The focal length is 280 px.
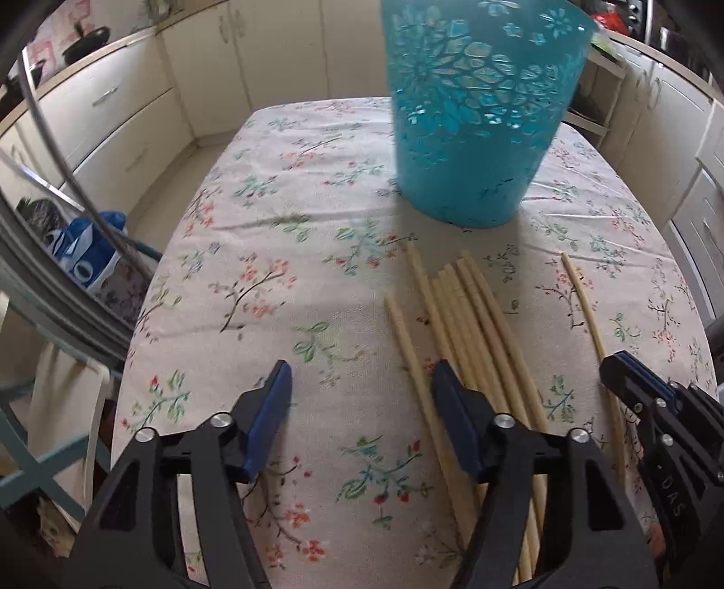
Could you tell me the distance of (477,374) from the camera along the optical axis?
0.407ft

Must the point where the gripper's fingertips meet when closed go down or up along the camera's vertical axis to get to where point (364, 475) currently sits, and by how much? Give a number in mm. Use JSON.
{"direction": "down", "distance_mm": 42}

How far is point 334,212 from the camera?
0.187 m

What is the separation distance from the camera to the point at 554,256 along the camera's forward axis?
16.3 cm

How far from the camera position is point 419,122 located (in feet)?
0.430

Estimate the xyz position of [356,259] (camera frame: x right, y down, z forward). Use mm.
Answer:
(-2, -21, 164)

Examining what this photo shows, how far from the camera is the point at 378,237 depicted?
6.83 inches

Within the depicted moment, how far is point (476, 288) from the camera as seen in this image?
15.1cm

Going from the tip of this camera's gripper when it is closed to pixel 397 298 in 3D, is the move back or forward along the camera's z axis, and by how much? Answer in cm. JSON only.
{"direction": "forward", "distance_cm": 1.9}

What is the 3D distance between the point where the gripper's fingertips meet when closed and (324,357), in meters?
0.018

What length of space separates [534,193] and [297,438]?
0.254 metres

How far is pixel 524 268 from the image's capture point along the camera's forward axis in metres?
0.158

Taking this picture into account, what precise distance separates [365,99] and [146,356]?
370 mm

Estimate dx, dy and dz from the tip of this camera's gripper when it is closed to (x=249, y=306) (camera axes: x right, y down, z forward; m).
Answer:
(-0.061, -0.028, 0.016)

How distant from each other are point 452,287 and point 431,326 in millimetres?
29

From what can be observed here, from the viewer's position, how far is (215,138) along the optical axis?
1130mm

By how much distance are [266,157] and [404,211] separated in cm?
14.7

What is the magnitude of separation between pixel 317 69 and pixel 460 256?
3.730ft

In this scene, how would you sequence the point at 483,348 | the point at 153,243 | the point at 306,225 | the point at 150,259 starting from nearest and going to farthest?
the point at 483,348 → the point at 306,225 → the point at 150,259 → the point at 153,243

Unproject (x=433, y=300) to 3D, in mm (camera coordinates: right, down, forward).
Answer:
(40, 3, 148)

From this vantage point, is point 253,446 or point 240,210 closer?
point 253,446

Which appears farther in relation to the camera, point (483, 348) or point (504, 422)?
point (483, 348)

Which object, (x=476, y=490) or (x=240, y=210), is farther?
(x=240, y=210)

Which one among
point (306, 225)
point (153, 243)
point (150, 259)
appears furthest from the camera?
point (153, 243)

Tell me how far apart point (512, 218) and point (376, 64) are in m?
1.047

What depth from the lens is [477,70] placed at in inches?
3.36

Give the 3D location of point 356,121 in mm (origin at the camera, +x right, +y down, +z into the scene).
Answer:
(-4, -193, 269)
